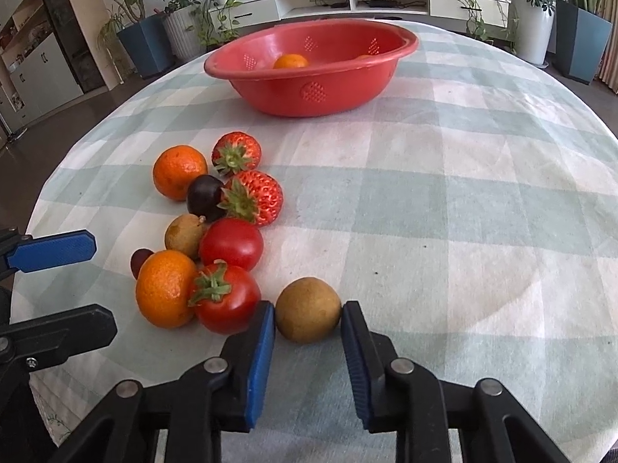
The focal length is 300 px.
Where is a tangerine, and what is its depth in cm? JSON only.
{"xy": [178, 164], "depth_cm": 17.8}
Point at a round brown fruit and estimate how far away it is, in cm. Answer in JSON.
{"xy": [306, 306], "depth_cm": 11.4}
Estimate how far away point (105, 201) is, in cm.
22.3
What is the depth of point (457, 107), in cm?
22.7
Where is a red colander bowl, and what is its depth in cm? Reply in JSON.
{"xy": [336, 81], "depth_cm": 19.2}
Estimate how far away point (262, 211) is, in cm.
15.8
